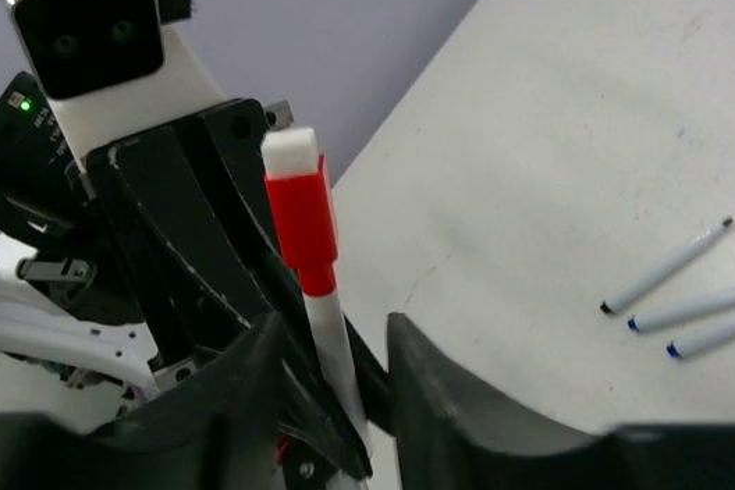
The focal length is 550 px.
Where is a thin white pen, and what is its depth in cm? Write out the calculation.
Position in the image: (699, 244)
Opposite edges: (603, 313), (732, 221)
Size in the image = sqrt((732 - 603)^2 + (313 - 221)^2) = 158 px
Physical size ≈ 8.8 cm
Distance from the camera = focal length * physical size / size in the image = 550 * 8.8 / 158 = 30.6 cm
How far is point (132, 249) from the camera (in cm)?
18.3
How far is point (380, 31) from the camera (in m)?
0.68
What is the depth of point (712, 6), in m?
0.38
